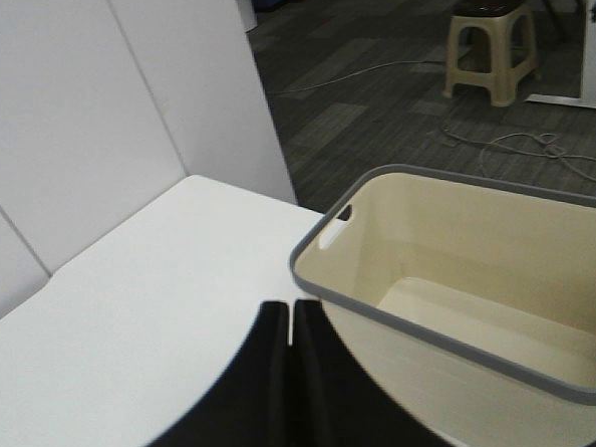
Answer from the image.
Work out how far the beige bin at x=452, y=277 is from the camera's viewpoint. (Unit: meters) around 0.763 m
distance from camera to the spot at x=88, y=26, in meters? around 0.998 m
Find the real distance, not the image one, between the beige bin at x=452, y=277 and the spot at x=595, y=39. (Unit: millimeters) around 1993 mm
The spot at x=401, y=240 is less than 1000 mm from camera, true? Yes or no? yes
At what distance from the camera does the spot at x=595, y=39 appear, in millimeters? around 2190 mm
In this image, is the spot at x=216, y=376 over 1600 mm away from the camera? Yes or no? no
